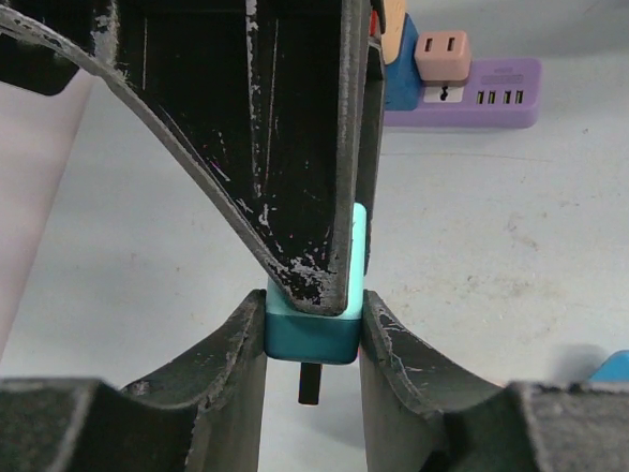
front-most of the surface at (322, 62), the surface at (616, 46): the surface at (322, 62)
Euclidean distance the surface at (352, 174) to the surface at (234, 162): 3 centimeters
depth at the surface at (234, 162): 11 centimeters
